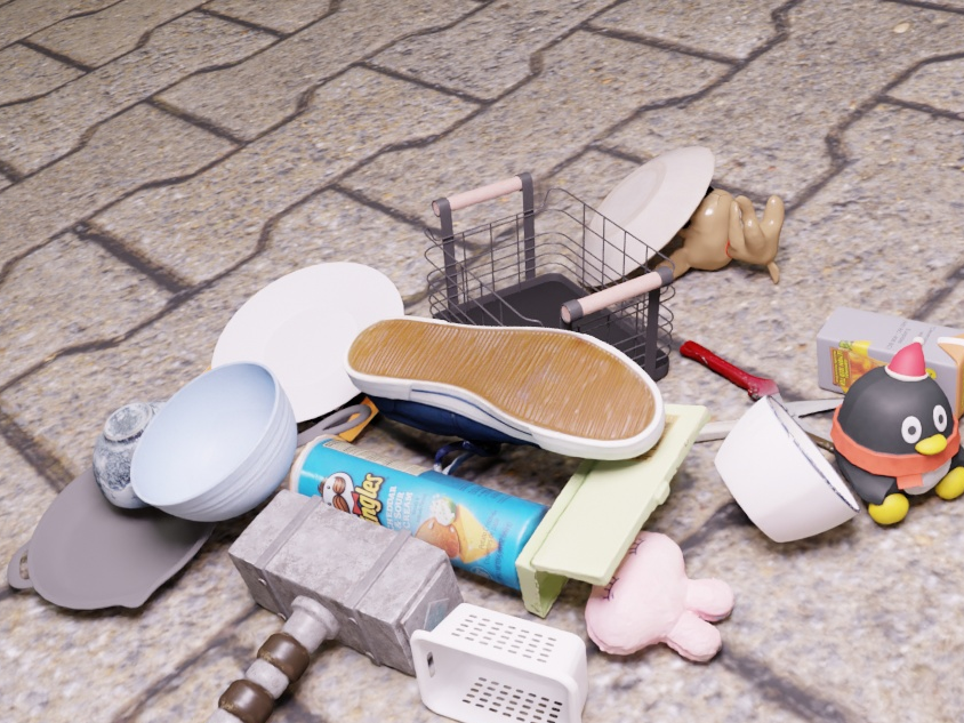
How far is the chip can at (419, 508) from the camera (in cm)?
88.0
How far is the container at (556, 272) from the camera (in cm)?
99.7
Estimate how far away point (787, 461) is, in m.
0.786
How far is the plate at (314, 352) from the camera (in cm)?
106.0
